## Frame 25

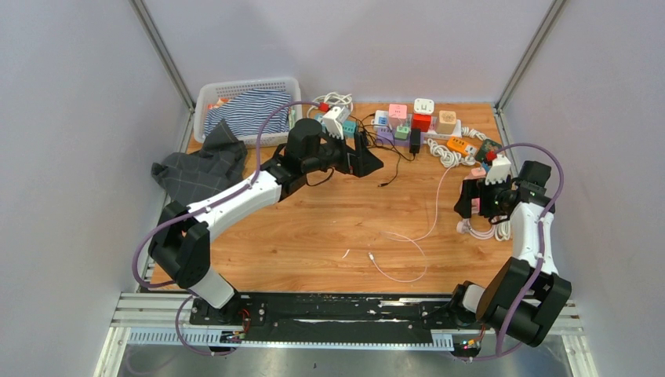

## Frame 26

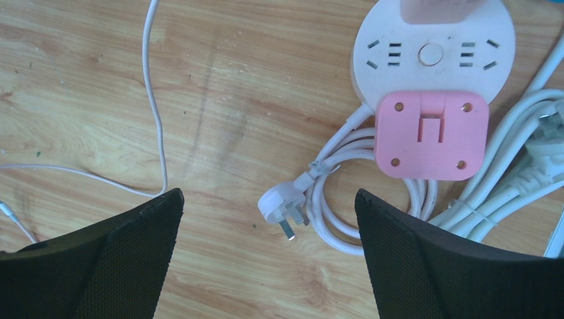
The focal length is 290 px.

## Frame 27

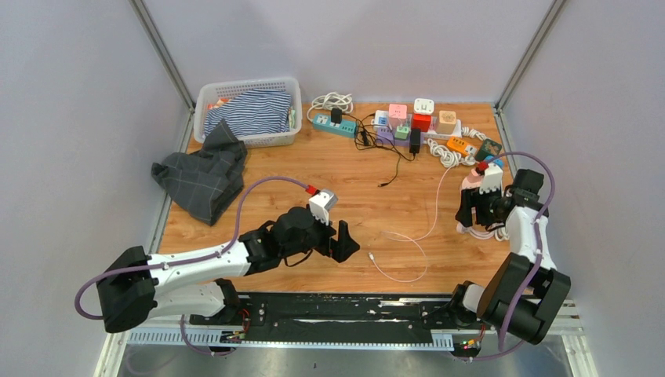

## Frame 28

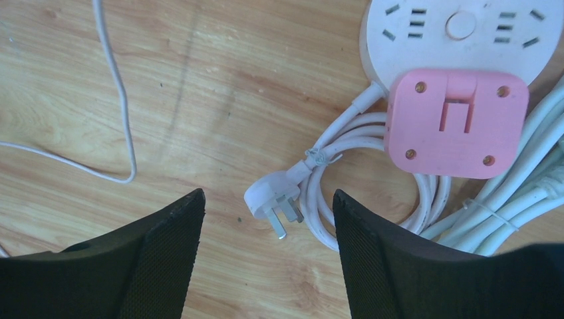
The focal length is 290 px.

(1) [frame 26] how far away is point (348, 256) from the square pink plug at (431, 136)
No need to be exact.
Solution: 124 mm
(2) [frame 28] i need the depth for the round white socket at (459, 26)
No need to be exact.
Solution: 156 mm
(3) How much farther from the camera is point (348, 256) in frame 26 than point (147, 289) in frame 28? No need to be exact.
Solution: 161 mm
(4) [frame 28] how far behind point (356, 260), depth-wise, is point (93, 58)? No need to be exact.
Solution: 119 mm
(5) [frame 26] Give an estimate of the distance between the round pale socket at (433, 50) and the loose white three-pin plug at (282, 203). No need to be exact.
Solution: 146 mm
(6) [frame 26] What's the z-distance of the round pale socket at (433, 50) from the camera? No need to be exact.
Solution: 188 mm
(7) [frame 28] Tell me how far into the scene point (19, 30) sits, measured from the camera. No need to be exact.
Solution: 224 mm
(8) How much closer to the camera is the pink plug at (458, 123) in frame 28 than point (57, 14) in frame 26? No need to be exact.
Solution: 116 mm
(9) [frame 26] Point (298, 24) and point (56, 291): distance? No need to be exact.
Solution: 225 mm
